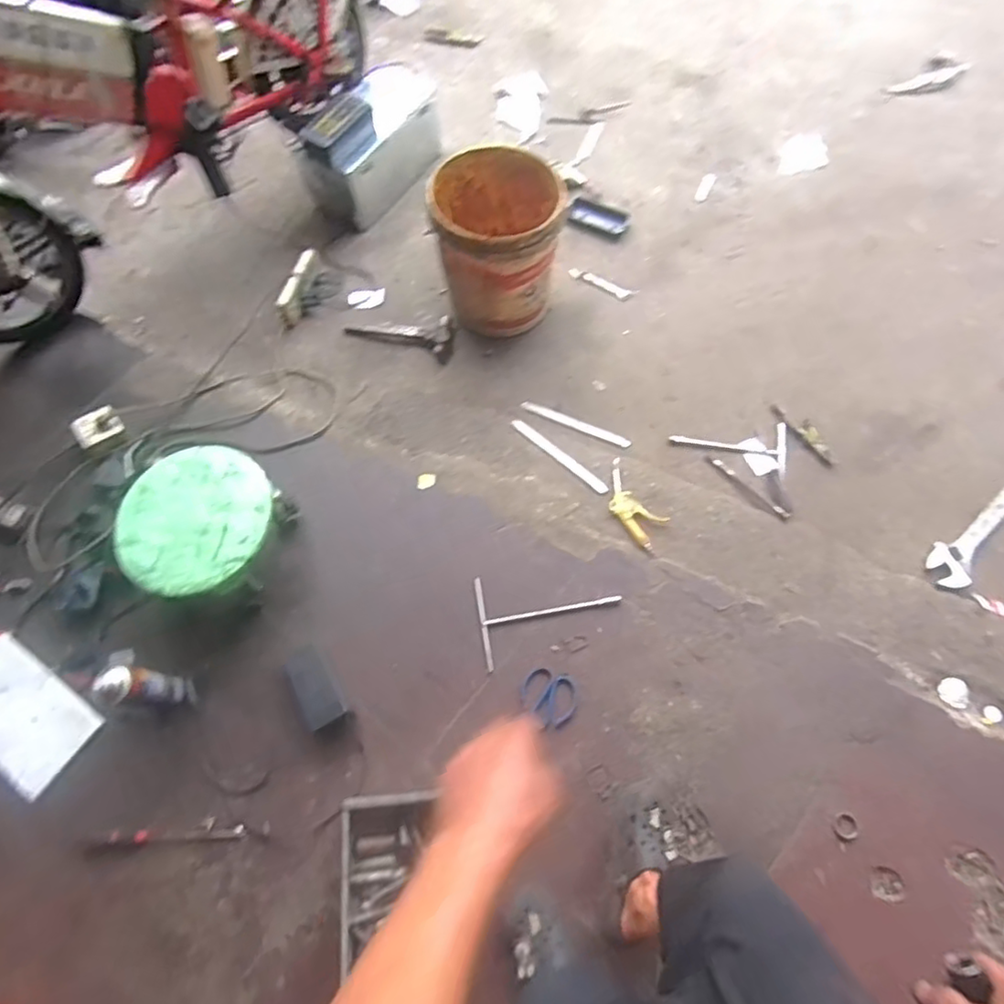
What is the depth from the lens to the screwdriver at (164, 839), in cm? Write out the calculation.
Edge pixels: (82, 845), (247, 830)
Real size across the view ≈ 31.2 cm
Size in the image = √((247 − 82)² + (845 − 830)²) = 166 px
Focal length ≈ 640 px
Depth = focal length × real size / size in the image = 640 × 31.2 / 166 = 120.3 cm
